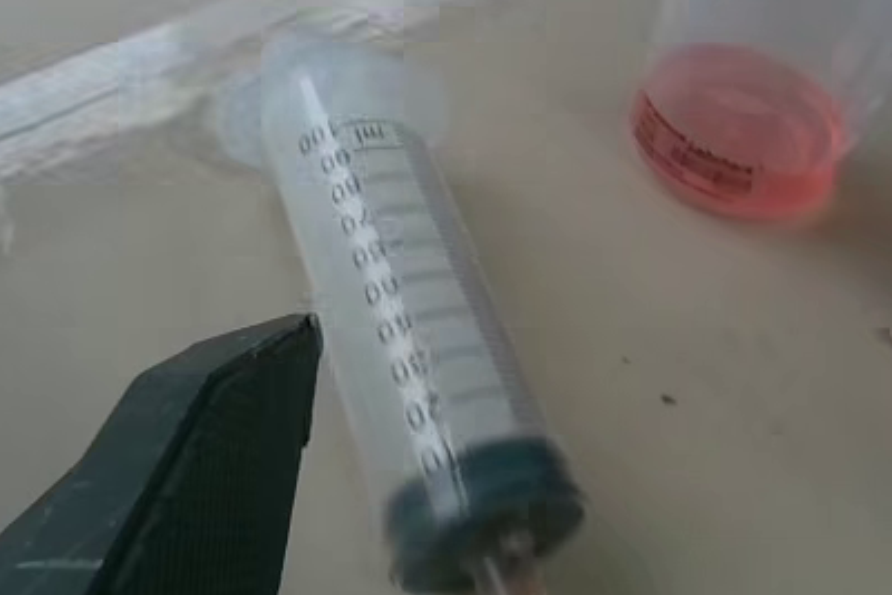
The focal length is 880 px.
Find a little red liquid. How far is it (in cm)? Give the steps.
Location: (761, 159)
Endpoints: (636, 98), (834, 164)
Size in the image = √((834 - 636)² + (164 - 98)²) = 209 px
Actual size ≈ 5.6 cm
Depth = focal length × actual size / size in the image = 880 × 5.6 / 209 = 23.6 cm
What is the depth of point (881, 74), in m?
0.221
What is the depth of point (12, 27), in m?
0.221
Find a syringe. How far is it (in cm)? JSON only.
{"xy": [464, 469], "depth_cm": 13.6}
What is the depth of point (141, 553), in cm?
6.1
